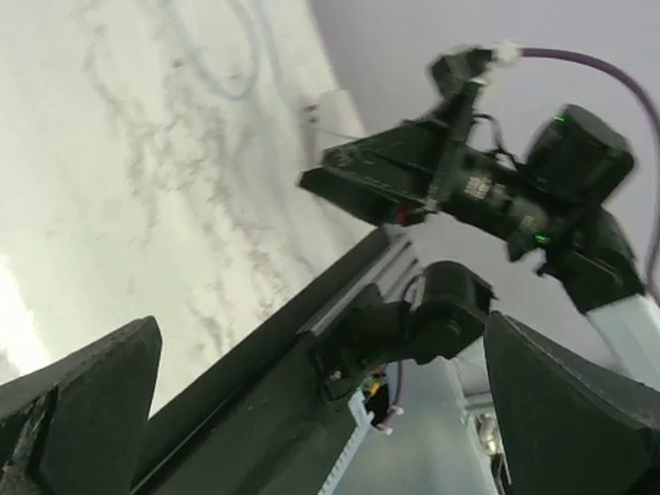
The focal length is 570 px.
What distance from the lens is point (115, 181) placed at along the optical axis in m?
0.37

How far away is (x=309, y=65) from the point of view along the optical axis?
71.8 cm

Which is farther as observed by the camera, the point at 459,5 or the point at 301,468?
the point at 459,5

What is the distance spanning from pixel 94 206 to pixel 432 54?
1.912 ft

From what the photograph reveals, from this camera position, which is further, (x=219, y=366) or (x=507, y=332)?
(x=219, y=366)

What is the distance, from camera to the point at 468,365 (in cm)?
91.5

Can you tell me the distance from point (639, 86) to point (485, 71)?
1.191 ft

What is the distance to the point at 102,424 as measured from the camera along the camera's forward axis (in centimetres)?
11.1

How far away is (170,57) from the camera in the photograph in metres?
0.46

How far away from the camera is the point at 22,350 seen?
285 mm

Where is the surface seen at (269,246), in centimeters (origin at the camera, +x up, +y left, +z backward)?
(0.1, 5.5, -52.2)

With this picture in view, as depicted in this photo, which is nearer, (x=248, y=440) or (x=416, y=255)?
(x=248, y=440)

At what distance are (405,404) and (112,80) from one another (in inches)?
19.48

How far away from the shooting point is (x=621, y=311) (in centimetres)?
48.4

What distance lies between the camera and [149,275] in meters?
0.38

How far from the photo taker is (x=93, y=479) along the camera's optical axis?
0.11 m

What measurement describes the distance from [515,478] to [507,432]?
0.033 ft

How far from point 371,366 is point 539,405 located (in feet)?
1.55

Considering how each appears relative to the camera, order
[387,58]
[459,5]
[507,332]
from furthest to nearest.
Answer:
[387,58] > [459,5] > [507,332]

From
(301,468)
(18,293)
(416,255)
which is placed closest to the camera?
(18,293)

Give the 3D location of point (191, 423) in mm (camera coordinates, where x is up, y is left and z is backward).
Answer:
(-119, 94, -382)

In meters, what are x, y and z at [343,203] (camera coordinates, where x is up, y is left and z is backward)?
(0.038, -0.012, -0.497)

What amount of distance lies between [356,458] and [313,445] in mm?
80
